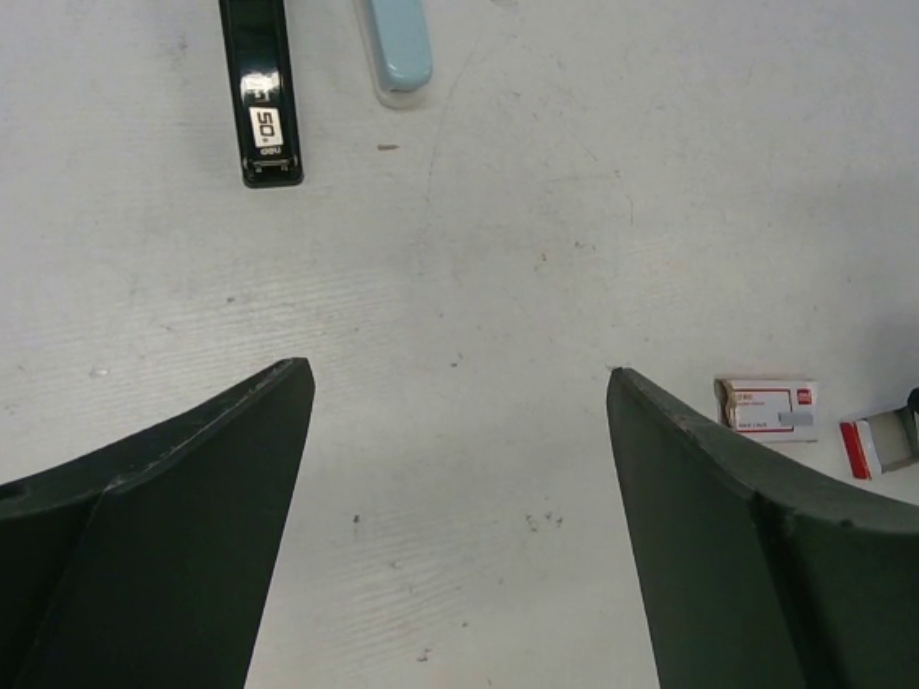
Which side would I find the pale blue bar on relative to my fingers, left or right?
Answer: Left
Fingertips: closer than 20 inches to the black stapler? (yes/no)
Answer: Yes
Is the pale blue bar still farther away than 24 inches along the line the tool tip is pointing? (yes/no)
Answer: No
